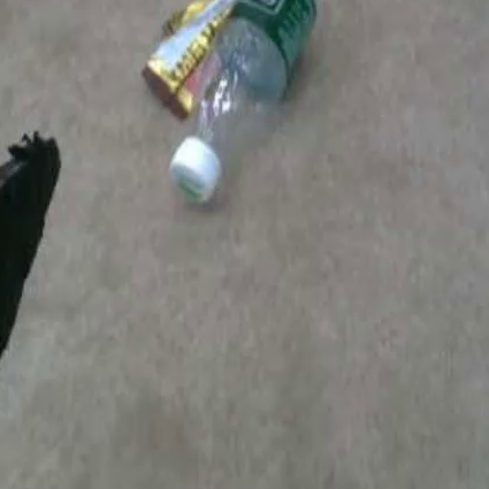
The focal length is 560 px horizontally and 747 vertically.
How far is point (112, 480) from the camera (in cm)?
30.6
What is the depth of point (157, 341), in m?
0.347
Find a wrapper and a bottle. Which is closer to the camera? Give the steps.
Wrapper: at (188, 54), depth ≈ 46.1 cm
Bottle: at (249, 67), depth ≈ 39.9 cm
Comparison: 39.9 < 46.1
Answer: bottle
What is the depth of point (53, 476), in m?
0.313
